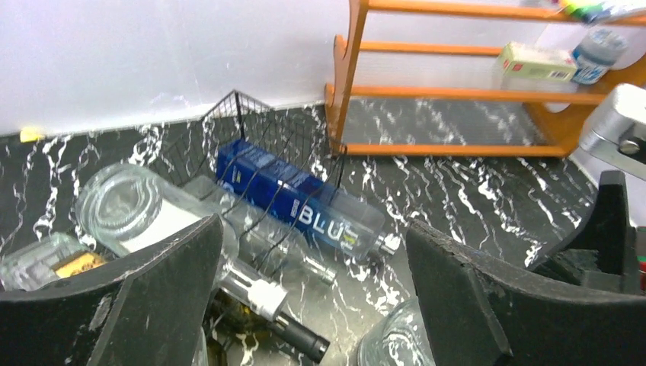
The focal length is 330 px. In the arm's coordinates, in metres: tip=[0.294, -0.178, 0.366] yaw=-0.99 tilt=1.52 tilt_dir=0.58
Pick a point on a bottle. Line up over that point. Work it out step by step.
Bottle: at (335, 219)
Where the gripper would land: (287, 358)
Gap right in the image: about 0.057 m
Gap up in the image: about 0.167 m
Image right, in the arm's axes = (cos(yaw), sin(yaw)) = (cos(-0.99), sin(-0.99)) = (0.549, -0.836)
Image up, in the arm's axes = (-sin(yaw), cos(yaw)) = (0.836, 0.549)
Move = gap right * image right + gap up * image up = 0.057 * (0.549, -0.836) + 0.167 * (0.836, 0.549) = (0.171, 0.044) m
Target = tip + move = (0.294, -0.178) + (0.171, 0.044) = (0.465, -0.134) m
Length of the move = sqrt(0.171^2 + 0.044^2) = 0.177 m
Lined up before moving (within 0.02 m)? 0.177 >= 0.02, so no
